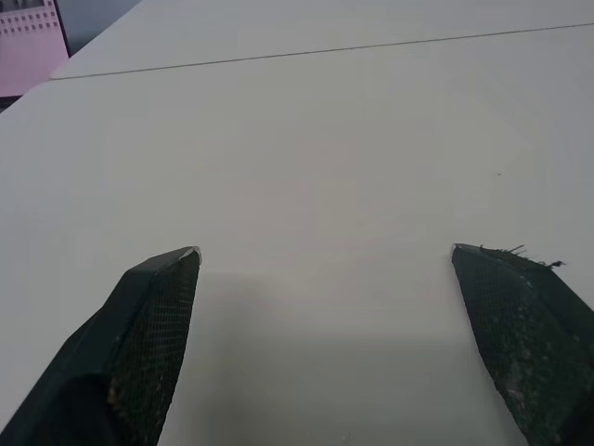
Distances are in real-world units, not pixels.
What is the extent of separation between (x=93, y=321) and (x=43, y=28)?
705 millimetres

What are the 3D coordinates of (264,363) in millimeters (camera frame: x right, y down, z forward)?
(-8, 35, 94)

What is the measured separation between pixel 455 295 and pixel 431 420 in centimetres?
3.4

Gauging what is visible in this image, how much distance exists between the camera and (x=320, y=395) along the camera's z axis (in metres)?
0.087

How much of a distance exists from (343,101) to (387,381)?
13.3 cm

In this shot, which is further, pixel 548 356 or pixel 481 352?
pixel 481 352

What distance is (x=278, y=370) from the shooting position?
0.092m

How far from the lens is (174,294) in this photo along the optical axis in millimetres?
79

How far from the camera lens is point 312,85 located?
0.639ft

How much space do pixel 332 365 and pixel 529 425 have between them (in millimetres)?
42

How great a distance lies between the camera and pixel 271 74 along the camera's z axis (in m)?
0.213

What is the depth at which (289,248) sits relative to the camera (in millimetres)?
119

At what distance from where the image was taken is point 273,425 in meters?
0.083

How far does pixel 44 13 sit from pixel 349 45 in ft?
1.913

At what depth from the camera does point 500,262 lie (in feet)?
0.255

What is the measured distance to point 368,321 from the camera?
9.9 cm

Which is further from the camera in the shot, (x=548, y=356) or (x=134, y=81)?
(x=134, y=81)

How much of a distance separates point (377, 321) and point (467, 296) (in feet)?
0.078

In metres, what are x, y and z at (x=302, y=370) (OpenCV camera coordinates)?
(0.001, 0.036, 0.092)

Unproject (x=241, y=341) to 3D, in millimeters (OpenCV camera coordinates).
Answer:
(-15, 31, 98)

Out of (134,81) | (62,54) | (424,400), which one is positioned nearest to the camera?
(424,400)

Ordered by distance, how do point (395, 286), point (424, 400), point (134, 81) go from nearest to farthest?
point (424, 400), point (395, 286), point (134, 81)
